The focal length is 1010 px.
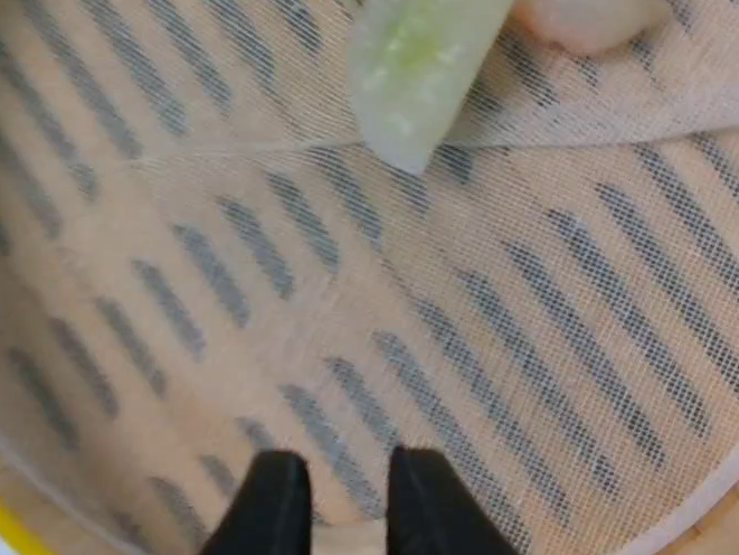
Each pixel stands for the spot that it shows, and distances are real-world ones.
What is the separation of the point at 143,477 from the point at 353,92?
10.2cm

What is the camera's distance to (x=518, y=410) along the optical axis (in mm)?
240

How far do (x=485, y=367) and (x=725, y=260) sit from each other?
0.061m

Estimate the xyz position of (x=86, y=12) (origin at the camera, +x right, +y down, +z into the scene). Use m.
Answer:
(-0.066, -0.062, 0.233)

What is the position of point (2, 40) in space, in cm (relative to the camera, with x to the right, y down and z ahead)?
(-8.4, -5.5, 22.9)

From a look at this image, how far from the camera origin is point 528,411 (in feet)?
0.787

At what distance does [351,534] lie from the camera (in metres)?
0.237

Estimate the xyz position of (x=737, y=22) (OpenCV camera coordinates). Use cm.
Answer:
(8.5, -5.9, 23.9)

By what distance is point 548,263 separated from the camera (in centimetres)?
24.0

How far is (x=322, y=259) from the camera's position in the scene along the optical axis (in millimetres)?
237

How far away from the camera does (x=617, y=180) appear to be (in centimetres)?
24.1

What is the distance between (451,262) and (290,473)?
0.137 m

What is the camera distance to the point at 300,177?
23.7cm

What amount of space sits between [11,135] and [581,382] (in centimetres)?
14.5

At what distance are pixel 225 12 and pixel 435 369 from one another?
9.7 cm

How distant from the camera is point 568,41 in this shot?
230mm

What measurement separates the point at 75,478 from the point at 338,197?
8.9cm

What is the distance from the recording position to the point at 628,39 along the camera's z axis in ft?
0.771
